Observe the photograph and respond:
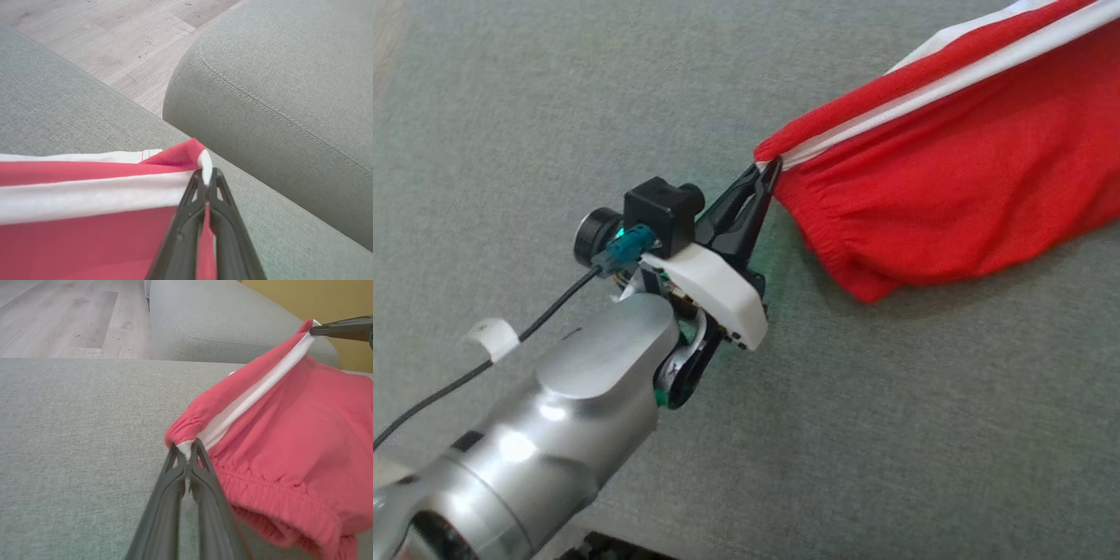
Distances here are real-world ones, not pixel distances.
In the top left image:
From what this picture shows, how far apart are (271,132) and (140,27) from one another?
81.9 centimetres

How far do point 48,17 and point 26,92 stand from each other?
0.873 meters

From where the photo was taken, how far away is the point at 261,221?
164 millimetres

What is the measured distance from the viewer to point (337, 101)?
28.8cm

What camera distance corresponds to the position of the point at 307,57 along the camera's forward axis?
0.326 meters

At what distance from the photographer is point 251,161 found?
32.6 centimetres

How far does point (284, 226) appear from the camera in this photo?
0.547 feet

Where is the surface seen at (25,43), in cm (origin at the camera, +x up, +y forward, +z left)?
(10.8, 25.1, 18.1)

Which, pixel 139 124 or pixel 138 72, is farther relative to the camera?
pixel 138 72

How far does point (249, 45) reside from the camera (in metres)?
0.331

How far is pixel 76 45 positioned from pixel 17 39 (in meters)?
0.619

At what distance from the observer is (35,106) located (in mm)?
195

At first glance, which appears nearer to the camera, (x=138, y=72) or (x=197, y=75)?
(x=197, y=75)

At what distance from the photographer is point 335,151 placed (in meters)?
0.269

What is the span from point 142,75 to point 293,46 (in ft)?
1.773

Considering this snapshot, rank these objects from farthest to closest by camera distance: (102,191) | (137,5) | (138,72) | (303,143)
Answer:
(137,5)
(138,72)
(303,143)
(102,191)

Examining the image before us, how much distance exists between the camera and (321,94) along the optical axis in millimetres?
292

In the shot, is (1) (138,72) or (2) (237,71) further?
(1) (138,72)

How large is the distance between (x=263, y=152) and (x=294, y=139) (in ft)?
0.160

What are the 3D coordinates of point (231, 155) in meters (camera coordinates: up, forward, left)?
(-0.027, 0.341, -0.076)

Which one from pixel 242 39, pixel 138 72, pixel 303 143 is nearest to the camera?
pixel 303 143

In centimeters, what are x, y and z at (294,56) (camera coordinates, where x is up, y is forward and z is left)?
(13.2, 32.3, -17.2)

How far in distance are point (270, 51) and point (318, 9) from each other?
22.3 cm
